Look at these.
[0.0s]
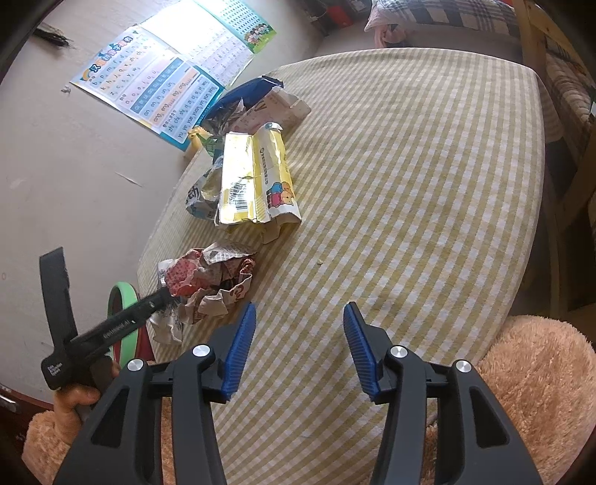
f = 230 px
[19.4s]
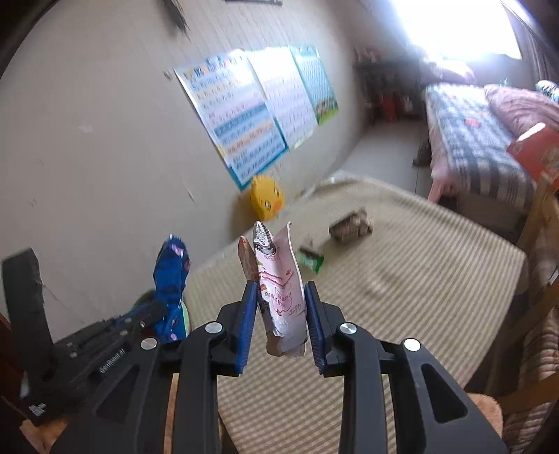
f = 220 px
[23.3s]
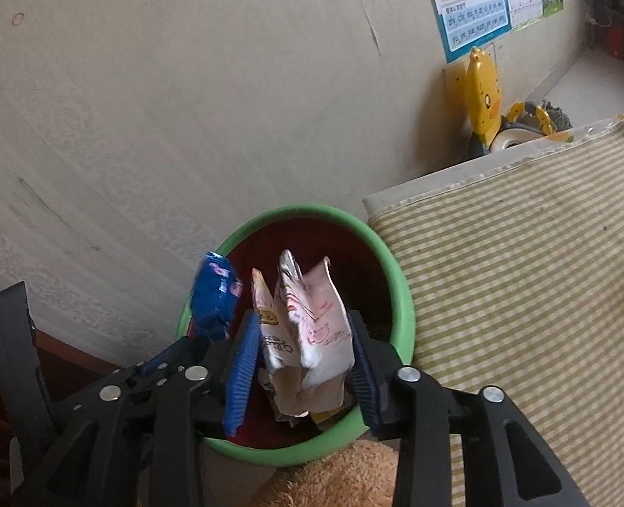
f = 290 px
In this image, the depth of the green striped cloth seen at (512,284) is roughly 20.5 cm.
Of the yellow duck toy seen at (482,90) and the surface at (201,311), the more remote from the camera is the yellow duck toy seen at (482,90).
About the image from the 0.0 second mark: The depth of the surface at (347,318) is 10.5 cm.
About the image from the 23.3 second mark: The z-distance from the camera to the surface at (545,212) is 21.9 cm.
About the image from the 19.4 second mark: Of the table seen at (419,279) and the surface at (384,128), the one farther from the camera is the surface at (384,128).
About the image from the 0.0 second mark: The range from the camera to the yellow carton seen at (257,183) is 18.8 cm.
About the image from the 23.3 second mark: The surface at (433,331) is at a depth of 21.5 cm.
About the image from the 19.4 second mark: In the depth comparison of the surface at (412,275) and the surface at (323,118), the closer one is the surface at (412,275).
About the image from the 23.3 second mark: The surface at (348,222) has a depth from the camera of 25.0 cm.
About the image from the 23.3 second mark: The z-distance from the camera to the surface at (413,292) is 23.9 cm.
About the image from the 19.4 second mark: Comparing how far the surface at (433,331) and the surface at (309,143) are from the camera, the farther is the surface at (309,143).
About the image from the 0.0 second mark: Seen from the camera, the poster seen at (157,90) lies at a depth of 57.2 cm.
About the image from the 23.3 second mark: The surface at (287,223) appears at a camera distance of 30.0 cm.
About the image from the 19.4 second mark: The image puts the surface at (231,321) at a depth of 8.3 cm.
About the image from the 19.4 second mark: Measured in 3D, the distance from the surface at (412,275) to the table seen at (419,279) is 1.5 cm.
